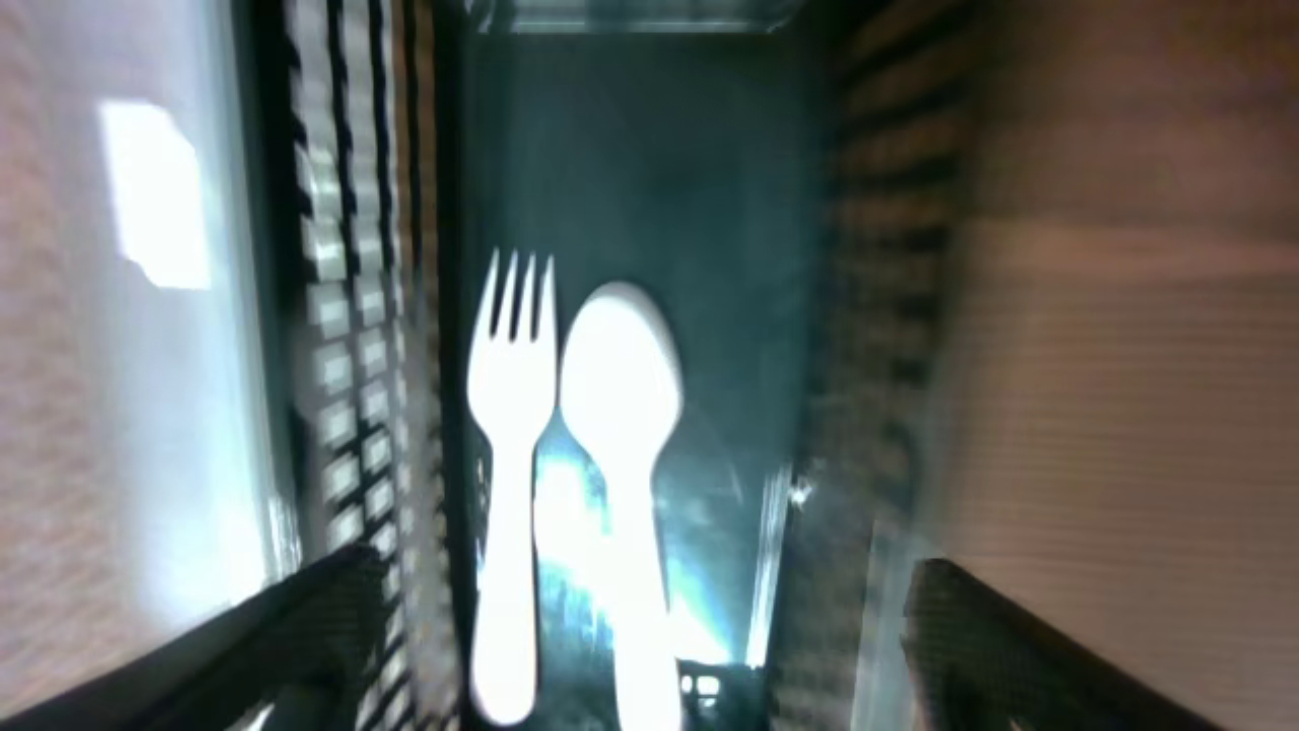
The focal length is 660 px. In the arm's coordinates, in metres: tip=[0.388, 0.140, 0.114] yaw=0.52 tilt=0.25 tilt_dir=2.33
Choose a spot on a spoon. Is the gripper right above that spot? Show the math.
Spoon: pixel (620, 374)
Going straight down, the gripper lands at: (667, 401)
Error right in the image ≈ -0.016 m
Error up in the image ≈ 0.009 m
Image right, in the arm's axes = (cos(yaw), sin(yaw)) = (cos(0.52), sin(0.52)) = (0.868, 0.497)
Image up, in the arm's axes = (-sin(yaw), cos(yaw)) = (-0.497, 0.868)
Move = error right × image right + error up × image up = -0.016 × (0.868, 0.497) + 0.009 × (-0.497, 0.868) = (-0.018, 0.000) m
Target = tip + move = (0.388, 0.140) + (-0.018, 0.000) = (0.370, 0.140) m
Distance to move = √((-0.018)² + 0.000²) = 0.018 m
Lined up (within 0.02 m)? 0.018 < 0.02, so yes
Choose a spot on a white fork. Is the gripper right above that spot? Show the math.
White fork: pixel (512, 362)
Going straight down, the gripper lands at: (667, 401)
Error right in the image ≈ -0.049 m
Error up in the image ≈ 0.013 m
Image right, in the arm's axes = (cos(yaw), sin(yaw)) = (cos(0.52), sin(0.52)) = (0.868, 0.497)
Image up, in the arm's axes = (-sin(yaw), cos(yaw)) = (-0.497, 0.868)
Move = error right × image right + error up × image up = -0.049 × (0.868, 0.497) + 0.013 × (-0.497, 0.868) = (-0.049, -0.013) m
Target = tip + move = (0.388, 0.140) + (-0.049, -0.013) = (0.339, 0.127) m
Distance to move = √((-0.049)² + (-0.013)²) = 0.051 m
Lined up (within 0.02 m)? 0.051 ≥ 0.02, so no
